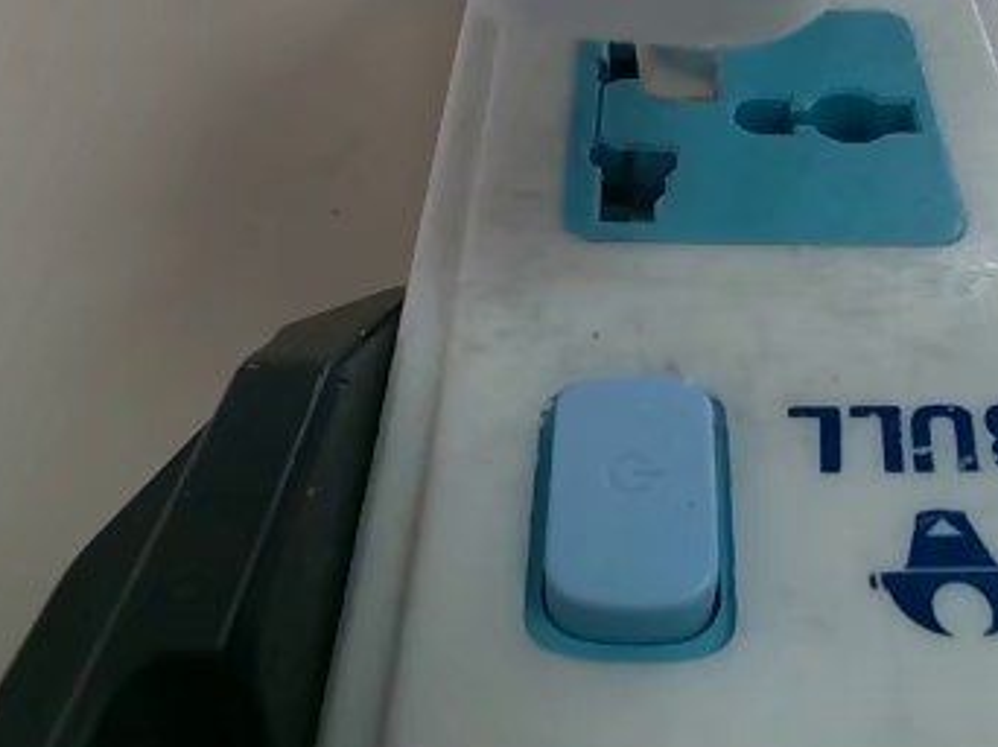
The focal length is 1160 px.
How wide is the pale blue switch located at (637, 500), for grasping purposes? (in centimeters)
1.1 cm
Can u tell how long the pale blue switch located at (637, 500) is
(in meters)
0.018 m
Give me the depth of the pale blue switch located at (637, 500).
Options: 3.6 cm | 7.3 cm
7.3 cm
